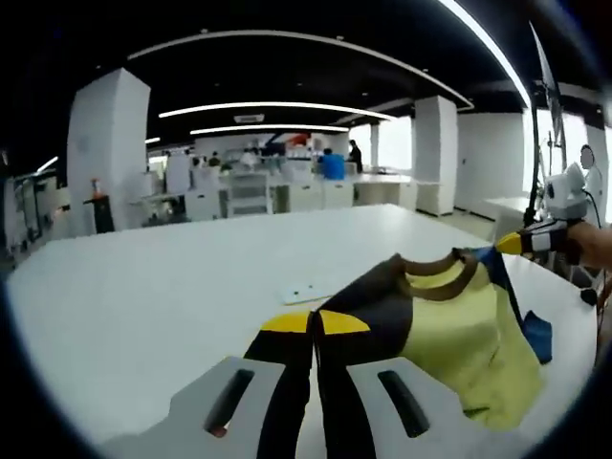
<question>Tell me whether the spot at pixel (x=218, y=319) is closer to the camera than the spot at pixel (x=294, y=204). (Y/N)</question>
<answer>Y</answer>
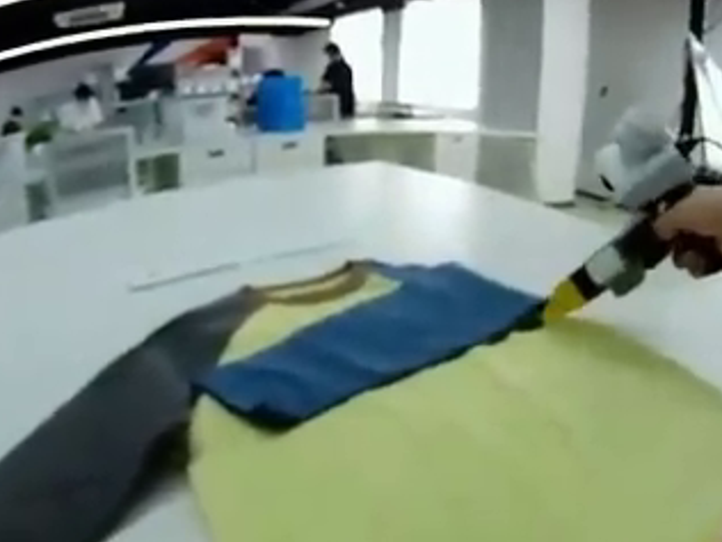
<question>Tell me whether the spot at pixel (x=252, y=35) is closer to the camera than the spot at pixel (x=682, y=513). (Y/N)</question>
<answer>N</answer>
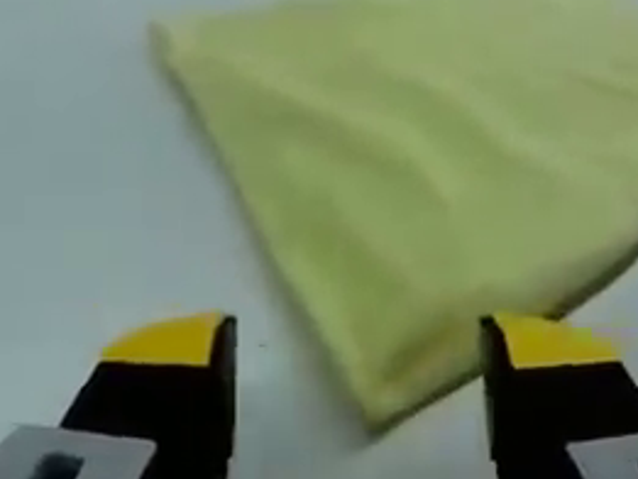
<question>Tell me whether the spot at pixel (x=583, y=130) is closer to the camera than the spot at pixel (x=209, y=282). (Y/N)</question>
<answer>N</answer>
